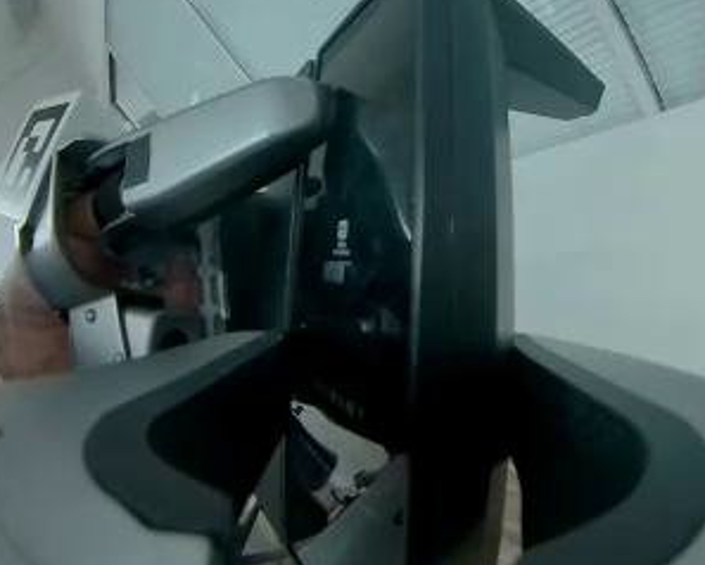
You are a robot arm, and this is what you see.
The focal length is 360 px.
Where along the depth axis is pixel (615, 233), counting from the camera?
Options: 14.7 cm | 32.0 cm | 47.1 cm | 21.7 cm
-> 47.1 cm
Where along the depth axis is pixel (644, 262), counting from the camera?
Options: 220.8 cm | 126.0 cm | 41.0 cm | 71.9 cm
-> 41.0 cm
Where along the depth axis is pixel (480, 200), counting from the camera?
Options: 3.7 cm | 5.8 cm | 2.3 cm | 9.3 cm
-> 9.3 cm
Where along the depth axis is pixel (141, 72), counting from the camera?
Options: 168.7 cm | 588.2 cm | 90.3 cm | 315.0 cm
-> 168.7 cm
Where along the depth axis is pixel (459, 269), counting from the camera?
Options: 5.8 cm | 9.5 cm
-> 9.5 cm
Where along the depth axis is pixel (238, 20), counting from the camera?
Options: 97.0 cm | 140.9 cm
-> 97.0 cm
